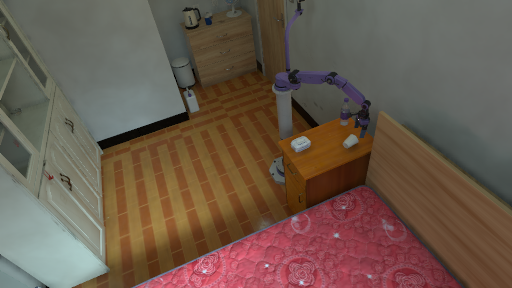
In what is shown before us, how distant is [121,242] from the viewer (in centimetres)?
263.4

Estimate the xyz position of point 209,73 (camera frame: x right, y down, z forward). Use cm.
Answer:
(-63.4, -96.1, 414.4)

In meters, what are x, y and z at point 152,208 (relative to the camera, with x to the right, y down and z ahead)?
(-0.973, 0.606, 2.860)

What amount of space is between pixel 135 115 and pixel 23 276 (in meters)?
1.873

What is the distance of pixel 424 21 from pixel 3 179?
2381 millimetres

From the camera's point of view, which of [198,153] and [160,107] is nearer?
[198,153]

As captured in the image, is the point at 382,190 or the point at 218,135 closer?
the point at 382,190

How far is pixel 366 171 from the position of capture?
2212 millimetres

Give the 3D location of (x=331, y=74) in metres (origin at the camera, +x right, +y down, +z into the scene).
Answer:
(0.475, -0.437, 1.914)

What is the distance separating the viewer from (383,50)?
76.00 inches

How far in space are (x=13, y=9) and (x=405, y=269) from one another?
3451 mm

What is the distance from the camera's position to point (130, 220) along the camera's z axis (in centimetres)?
279.1

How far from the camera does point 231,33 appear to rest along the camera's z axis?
12.865 feet

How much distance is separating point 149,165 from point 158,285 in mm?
1657

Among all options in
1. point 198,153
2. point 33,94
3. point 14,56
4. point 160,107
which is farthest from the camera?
point 160,107

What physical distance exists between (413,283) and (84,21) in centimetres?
322.6

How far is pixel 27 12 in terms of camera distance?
253.0 centimetres

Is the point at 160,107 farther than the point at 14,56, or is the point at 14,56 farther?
the point at 160,107

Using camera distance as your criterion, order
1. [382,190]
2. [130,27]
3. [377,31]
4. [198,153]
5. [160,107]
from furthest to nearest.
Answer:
1. [160,107]
2. [198,153]
3. [130,27]
4. [382,190]
5. [377,31]

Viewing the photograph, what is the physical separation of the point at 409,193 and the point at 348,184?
0.468 m

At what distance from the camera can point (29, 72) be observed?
2.396 m

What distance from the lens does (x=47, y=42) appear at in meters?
2.714

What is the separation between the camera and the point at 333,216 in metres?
2.051
